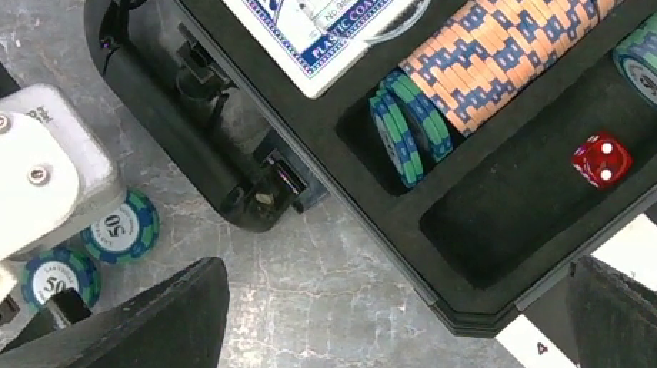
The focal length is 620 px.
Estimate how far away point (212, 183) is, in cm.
29.3
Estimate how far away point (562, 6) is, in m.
0.22
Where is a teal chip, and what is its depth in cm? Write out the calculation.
Pixel: (122, 236)
Edge pixels: (96, 258), (153, 207)
Size in pixels = √((153 - 96)² + (258 - 207)²) = 76 px
True size ≈ 4.1 cm
Depth = focal length · true size / size in pixels = 620 · 4.1 / 76 = 33.4 cm
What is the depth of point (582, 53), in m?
0.24
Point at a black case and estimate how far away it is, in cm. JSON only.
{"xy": [483, 233], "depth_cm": 27.2}
